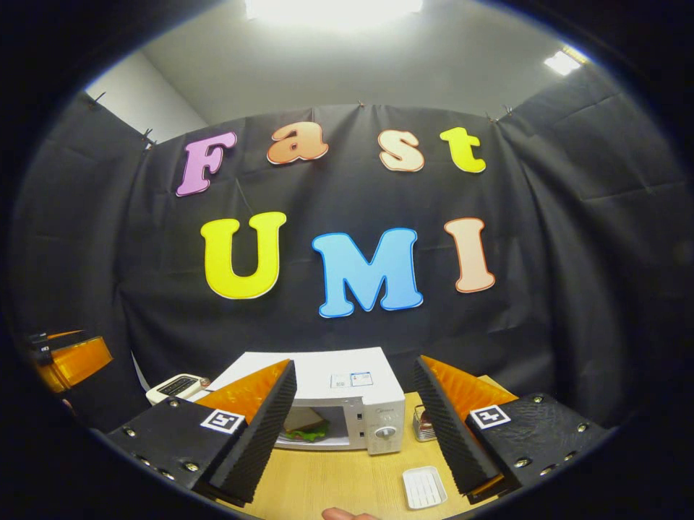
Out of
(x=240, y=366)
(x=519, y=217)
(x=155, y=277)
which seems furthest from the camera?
(x=519, y=217)

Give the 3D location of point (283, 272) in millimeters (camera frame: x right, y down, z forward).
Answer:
(-206, 46, 723)

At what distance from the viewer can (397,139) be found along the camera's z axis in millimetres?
796

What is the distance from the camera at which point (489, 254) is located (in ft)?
2.49

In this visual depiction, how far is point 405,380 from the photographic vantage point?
0.70 m

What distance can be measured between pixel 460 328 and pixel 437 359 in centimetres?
15.2

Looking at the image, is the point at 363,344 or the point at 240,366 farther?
the point at 363,344

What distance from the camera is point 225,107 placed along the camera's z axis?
148.9 cm

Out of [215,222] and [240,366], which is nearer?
[240,366]

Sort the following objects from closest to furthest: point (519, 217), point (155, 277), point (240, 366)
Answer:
point (240, 366), point (155, 277), point (519, 217)

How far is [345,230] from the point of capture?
0.76 meters

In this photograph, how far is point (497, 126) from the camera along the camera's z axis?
794mm

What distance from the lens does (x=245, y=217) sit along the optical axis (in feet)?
2.37

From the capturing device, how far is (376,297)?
0.75 meters

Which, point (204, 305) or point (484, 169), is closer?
point (204, 305)

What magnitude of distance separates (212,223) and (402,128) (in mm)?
862

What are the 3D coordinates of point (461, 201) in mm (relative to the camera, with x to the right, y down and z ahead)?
(440, -260, 786)

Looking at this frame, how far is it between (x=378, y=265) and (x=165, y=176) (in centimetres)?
97.8

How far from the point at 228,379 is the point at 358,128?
3.410 feet

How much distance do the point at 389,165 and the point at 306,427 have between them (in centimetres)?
98.8

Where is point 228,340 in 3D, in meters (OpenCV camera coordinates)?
(-0.409, 0.312, 0.677)

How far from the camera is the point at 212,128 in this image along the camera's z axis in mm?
738

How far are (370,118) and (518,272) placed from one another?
3.083 ft
